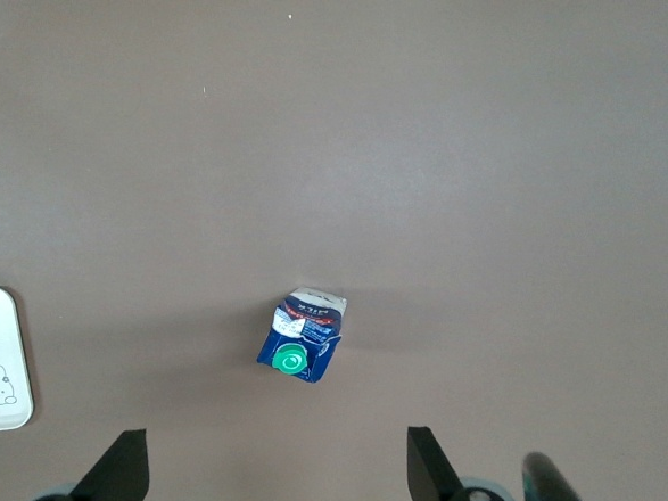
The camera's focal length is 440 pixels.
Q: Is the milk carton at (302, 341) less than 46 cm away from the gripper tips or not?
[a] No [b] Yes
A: b
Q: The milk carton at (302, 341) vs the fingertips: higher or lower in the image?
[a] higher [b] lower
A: a
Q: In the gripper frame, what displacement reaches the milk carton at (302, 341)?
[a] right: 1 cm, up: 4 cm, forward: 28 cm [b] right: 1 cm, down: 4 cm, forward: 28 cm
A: b
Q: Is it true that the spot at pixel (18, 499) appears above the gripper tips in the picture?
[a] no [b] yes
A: a
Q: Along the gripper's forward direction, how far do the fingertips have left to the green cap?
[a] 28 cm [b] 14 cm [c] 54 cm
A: a
